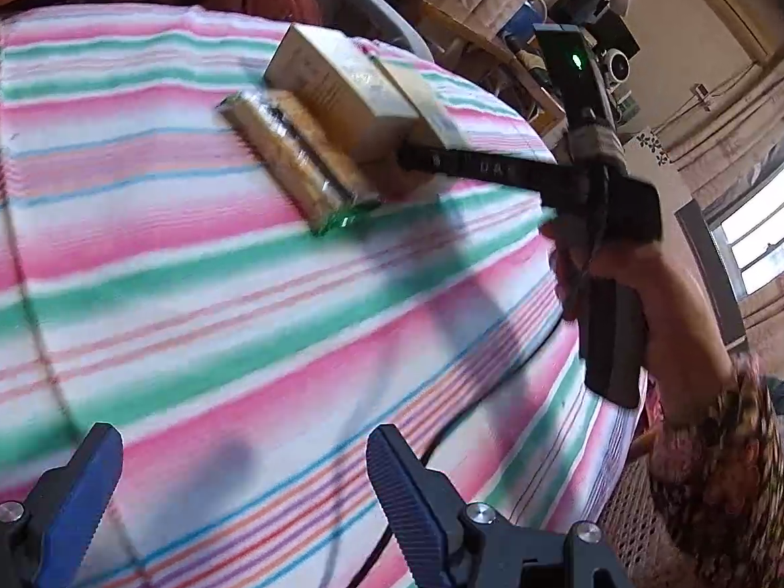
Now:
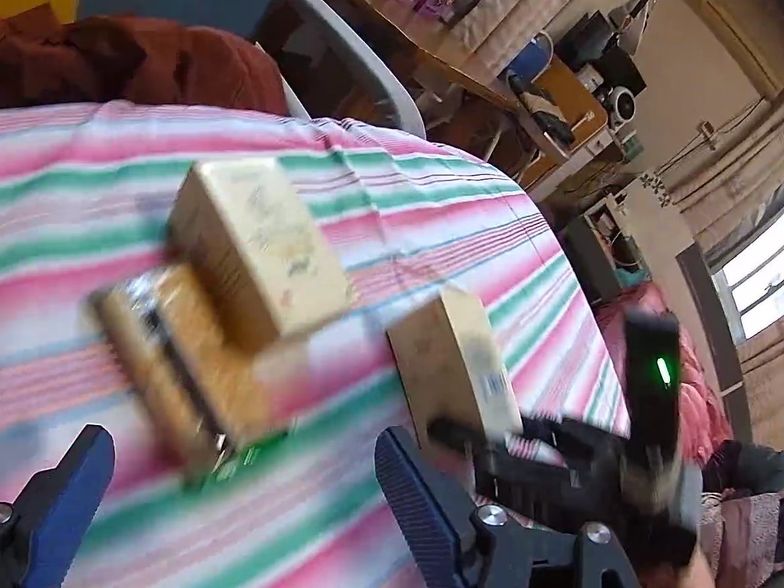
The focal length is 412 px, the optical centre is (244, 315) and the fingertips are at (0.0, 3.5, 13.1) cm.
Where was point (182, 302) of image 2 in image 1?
[293, 108]
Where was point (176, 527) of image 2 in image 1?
[307, 260]
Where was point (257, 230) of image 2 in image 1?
[344, 65]
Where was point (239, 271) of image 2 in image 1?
[335, 89]
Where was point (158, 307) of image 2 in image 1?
[278, 106]
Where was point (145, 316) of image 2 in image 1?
[271, 109]
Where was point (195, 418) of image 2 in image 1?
[321, 176]
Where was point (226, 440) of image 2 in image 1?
[344, 193]
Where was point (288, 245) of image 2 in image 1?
[367, 76]
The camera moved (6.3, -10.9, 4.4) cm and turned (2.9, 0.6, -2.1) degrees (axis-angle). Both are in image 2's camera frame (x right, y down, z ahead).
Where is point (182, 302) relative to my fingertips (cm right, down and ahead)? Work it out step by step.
Same point in image 1: (293, 108)
Lens distortion: too large to triangulate
Depth ≈ 19.6 cm
Right of the camera = (x - centre x) × depth / focal length = (182 - 244) × 19.6 / 412 = -2.9 cm
Down from the camera = (y - centre y) × depth / focal length = (302 - 315) × 19.6 / 412 = -0.6 cm
From the fingertips = (right, down, depth) - fingertips = (-2.9, -0.6, 19.6) - (0.0, 3.5, 13.1) = (-2.9, -4.1, 6.5) cm
Between the fingers? no
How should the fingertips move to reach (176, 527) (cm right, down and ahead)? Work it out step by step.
Same point in image 1: (307, 260)
Lens distortion: too large to triangulate
Depth ≈ 16.4 cm
Right of the camera ≈ -3.0 cm
Down from the camera ≈ 9.4 cm
From the fingertips = (right, down, depth) - fingertips = (-3.0, 9.4, 16.4) - (0.0, 3.5, 13.1) = (-3.0, 5.9, 3.3) cm
Between the fingers? no
